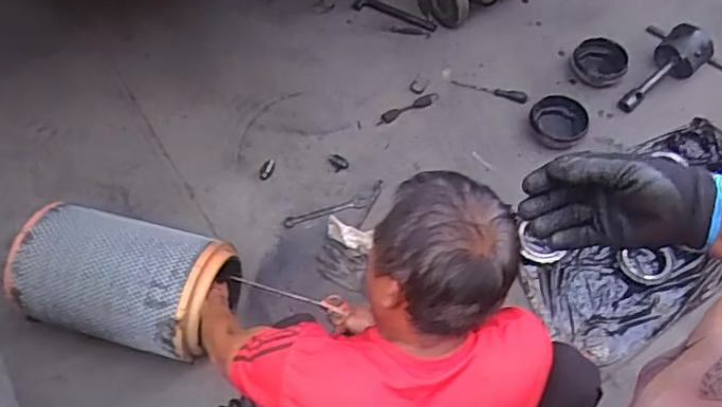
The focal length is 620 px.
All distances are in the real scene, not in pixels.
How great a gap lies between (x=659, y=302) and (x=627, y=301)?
75 mm

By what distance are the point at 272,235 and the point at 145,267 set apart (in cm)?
38.1

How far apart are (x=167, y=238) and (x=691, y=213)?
1135 millimetres

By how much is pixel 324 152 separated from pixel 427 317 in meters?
1.016

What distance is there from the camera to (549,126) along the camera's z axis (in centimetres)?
172.9

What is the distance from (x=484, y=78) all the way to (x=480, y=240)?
1.199 metres

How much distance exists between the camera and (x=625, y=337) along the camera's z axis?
1457 mm

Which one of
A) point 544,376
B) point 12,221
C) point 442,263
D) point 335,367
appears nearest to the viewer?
point 442,263

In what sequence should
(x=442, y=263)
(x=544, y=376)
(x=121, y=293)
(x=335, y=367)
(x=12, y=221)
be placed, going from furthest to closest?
(x=12, y=221)
(x=121, y=293)
(x=544, y=376)
(x=335, y=367)
(x=442, y=263)

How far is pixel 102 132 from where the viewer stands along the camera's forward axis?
1.769 metres

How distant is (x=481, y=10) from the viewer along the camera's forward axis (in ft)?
6.217

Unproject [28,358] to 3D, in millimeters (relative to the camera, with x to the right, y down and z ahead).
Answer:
(-763, 356, 1456)

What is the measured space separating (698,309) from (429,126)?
2.759 feet

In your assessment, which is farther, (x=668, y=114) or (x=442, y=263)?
(x=668, y=114)

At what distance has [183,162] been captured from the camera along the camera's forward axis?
1754mm

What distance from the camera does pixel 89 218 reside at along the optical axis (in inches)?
55.34

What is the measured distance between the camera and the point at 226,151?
5.891ft

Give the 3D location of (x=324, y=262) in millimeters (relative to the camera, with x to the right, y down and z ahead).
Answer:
(-94, 151, 1586)

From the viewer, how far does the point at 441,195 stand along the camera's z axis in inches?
30.59

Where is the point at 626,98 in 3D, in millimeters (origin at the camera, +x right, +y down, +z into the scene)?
(772, -304, 1763)

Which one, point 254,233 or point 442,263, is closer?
point 442,263

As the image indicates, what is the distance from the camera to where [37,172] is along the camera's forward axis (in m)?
1.755

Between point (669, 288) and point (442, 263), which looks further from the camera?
point (669, 288)
